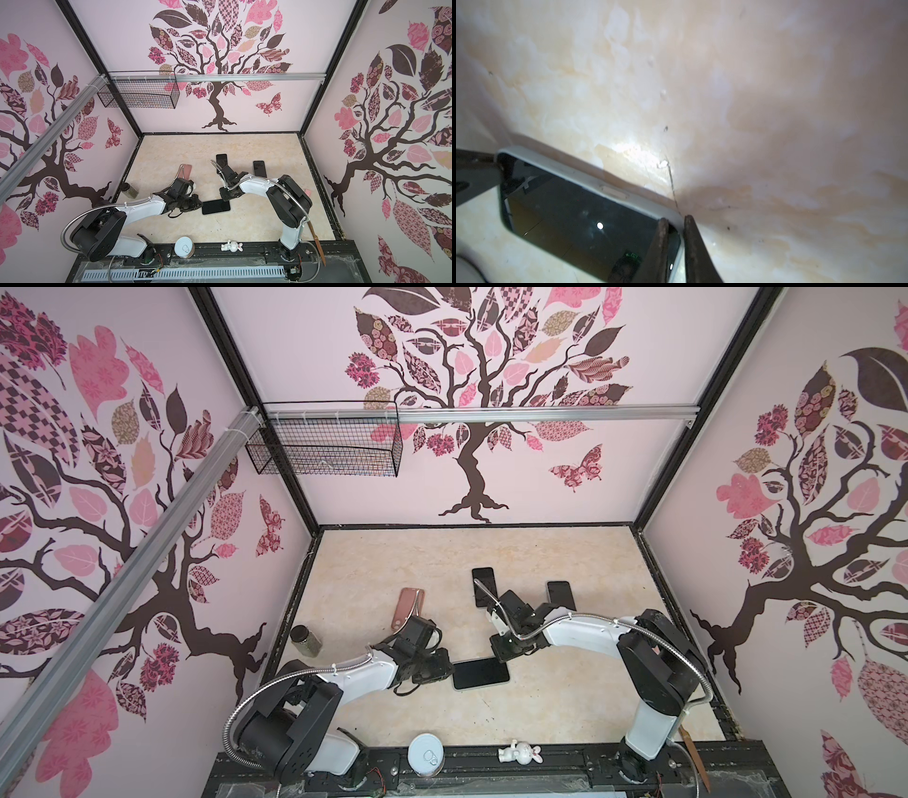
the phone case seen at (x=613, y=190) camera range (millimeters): 108
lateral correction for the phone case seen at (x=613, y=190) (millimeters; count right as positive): -41
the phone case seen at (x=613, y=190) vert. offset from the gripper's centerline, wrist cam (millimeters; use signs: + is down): -7
